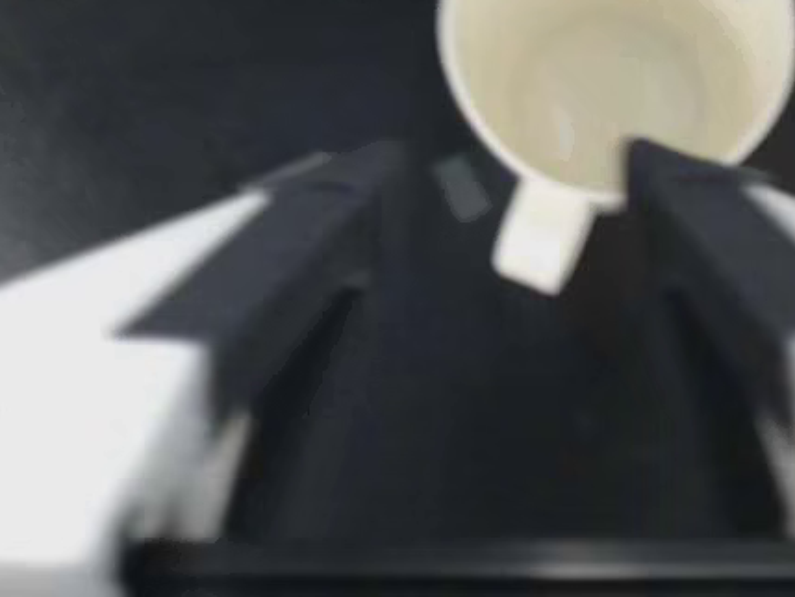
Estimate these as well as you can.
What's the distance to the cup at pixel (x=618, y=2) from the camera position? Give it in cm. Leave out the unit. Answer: 34.3
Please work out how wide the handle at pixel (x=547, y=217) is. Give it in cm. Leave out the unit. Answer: 1.9
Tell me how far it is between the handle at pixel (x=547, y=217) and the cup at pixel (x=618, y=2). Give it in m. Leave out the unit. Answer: 0.097
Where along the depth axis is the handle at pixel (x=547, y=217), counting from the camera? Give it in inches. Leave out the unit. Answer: 10.6
